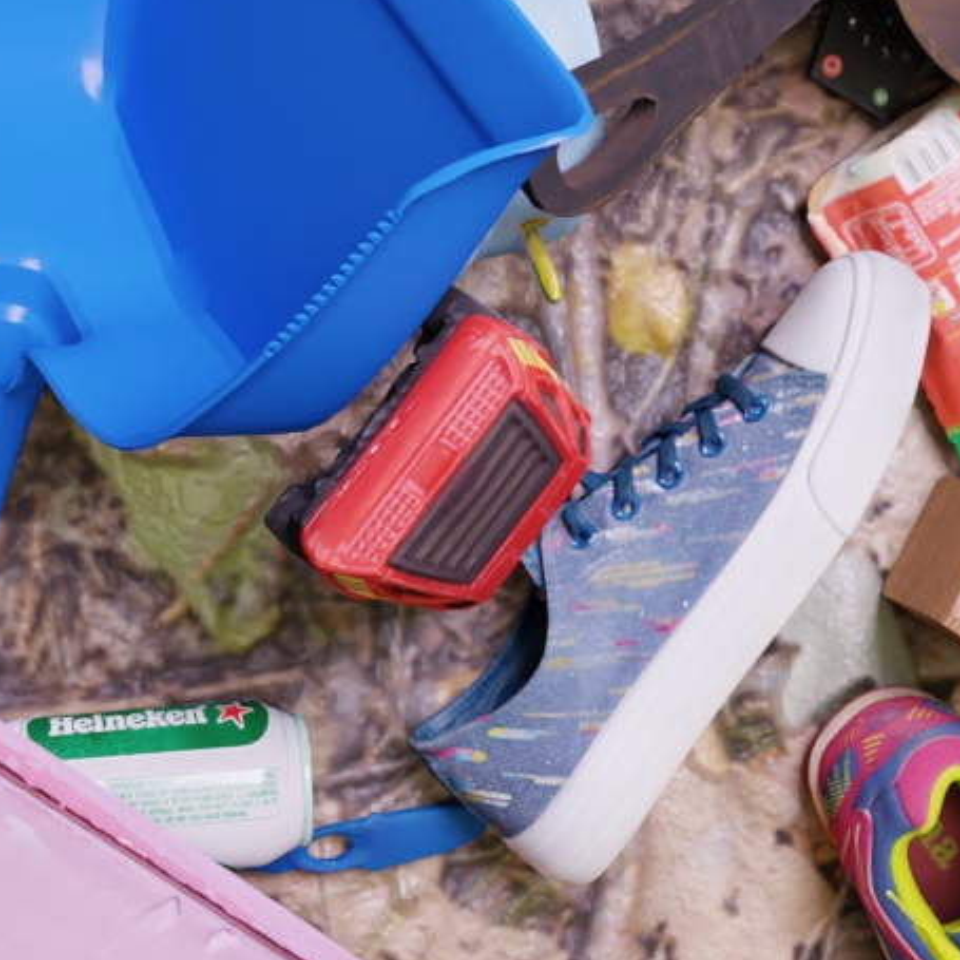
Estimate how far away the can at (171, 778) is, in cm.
60.8
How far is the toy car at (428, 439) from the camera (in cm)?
55.9
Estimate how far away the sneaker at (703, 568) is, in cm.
63.2
